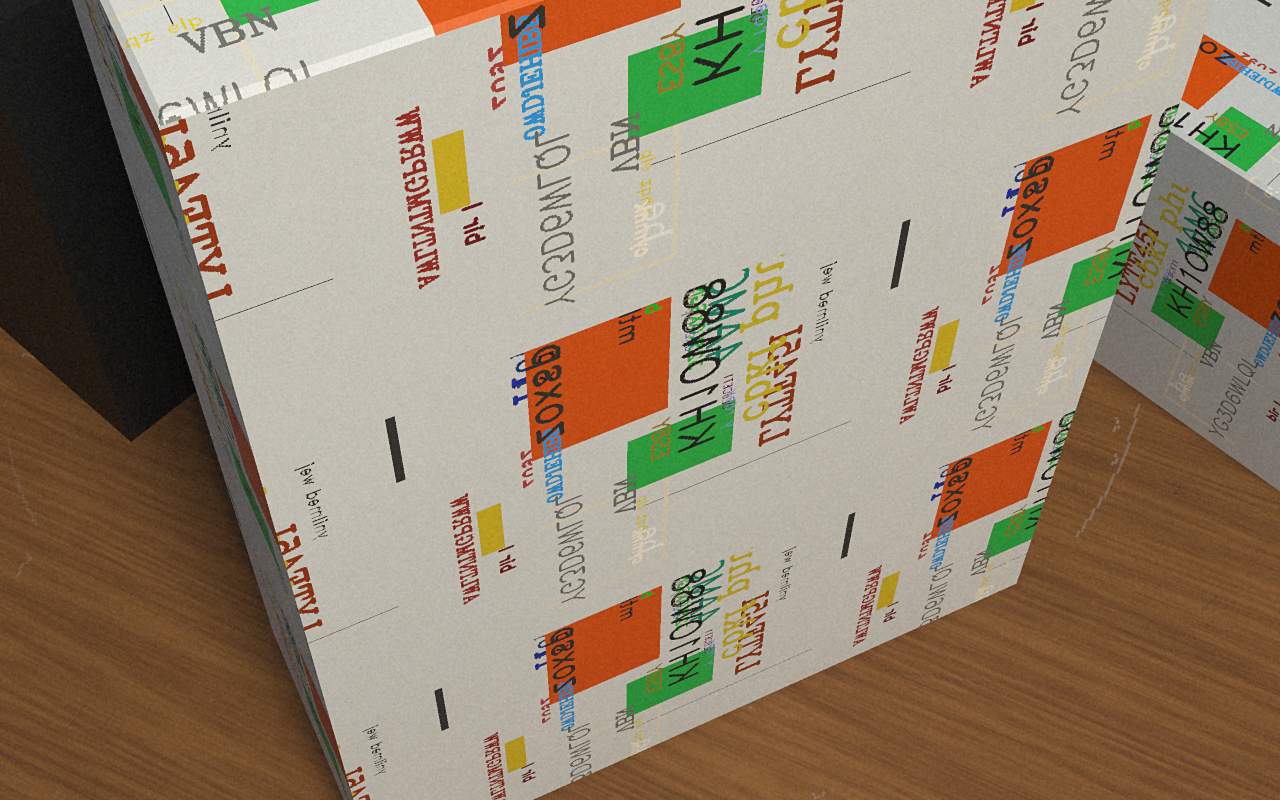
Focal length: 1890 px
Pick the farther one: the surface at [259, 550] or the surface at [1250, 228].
surface at [1250, 228]
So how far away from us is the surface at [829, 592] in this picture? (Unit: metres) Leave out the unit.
0.35
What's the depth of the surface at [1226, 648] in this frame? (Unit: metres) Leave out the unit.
0.39
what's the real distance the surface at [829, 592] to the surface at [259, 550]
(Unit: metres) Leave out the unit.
0.11
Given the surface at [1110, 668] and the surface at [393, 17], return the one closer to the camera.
surface at [393, 17]
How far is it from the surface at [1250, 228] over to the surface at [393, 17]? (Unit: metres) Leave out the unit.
0.22
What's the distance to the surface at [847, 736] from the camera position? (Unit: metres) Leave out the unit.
0.37
